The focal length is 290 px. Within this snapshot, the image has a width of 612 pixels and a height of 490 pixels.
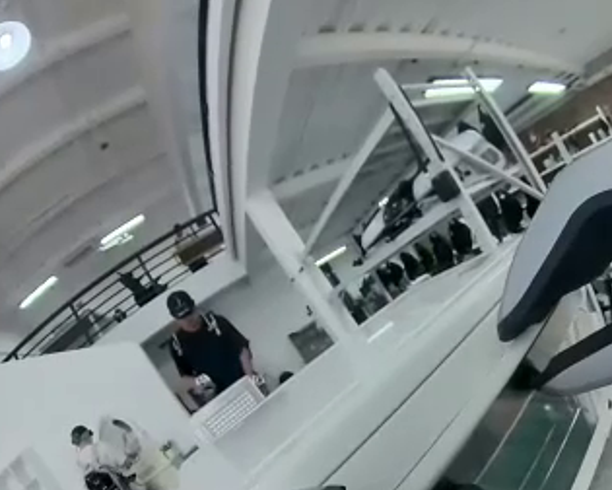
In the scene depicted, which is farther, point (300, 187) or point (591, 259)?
point (300, 187)

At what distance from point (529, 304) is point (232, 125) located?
9.005 ft

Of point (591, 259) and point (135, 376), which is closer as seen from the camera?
point (591, 259)

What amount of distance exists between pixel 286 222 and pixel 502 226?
7.315 feet

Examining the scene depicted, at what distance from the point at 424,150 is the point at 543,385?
3.802 ft

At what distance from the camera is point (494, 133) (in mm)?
1386

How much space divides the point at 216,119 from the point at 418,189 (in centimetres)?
187.0

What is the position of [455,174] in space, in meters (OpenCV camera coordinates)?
(0.538, -0.296, 1.047)

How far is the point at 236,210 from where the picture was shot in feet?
12.859

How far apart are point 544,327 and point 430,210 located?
1.224 meters

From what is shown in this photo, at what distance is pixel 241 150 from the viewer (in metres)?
2.649

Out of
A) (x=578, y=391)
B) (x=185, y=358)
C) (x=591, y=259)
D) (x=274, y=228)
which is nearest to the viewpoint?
(x=578, y=391)

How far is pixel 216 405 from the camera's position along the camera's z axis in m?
1.480

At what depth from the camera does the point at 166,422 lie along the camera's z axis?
3168 mm

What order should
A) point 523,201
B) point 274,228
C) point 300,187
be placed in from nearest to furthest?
point 523,201, point 274,228, point 300,187

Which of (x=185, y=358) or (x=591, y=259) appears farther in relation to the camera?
(x=185, y=358)

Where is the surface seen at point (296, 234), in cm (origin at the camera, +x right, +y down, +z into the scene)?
(-10.3, -11.3, 328.1)

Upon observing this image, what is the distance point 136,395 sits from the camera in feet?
10.736

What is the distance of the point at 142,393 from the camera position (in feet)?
10.821

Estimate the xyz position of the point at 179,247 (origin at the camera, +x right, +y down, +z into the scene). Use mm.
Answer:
(-2359, -18, 5806)

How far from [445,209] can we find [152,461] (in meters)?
3.727

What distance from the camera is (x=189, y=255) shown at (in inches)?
227.32

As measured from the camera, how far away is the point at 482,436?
81mm
